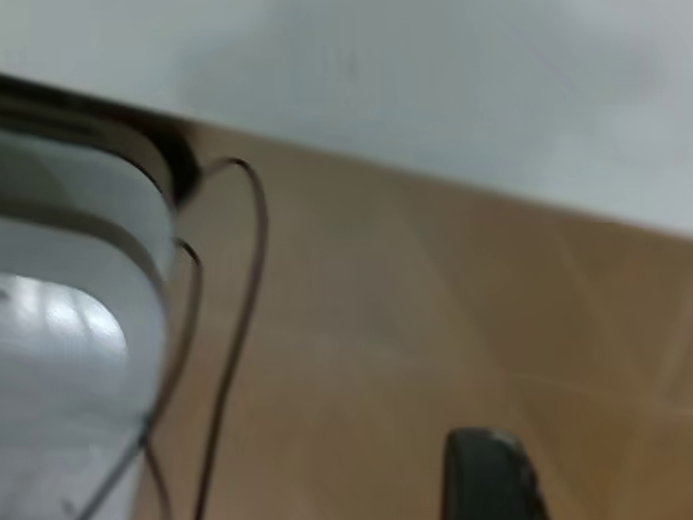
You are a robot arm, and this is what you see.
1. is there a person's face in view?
no
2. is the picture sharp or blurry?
a bit blurry
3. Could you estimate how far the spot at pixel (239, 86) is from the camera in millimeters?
382 mm
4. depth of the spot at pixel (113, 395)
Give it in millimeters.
634 mm
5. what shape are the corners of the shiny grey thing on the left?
rounded
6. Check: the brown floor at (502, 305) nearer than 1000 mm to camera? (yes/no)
no
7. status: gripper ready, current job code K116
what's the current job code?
K116
